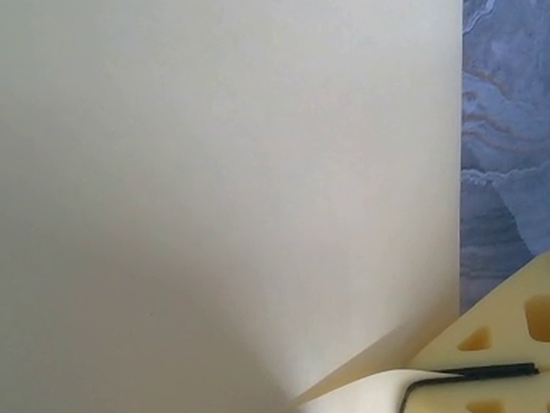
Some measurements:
The sheet at column 142, row 152 and the point at column 265, row 243 are 23 millimeters apart.
The distance between the camera and the point at column 269, row 24 comes out to 78 millimeters.
Looking through the camera, the sheet at column 142, row 152 is about 69 millimeters away.
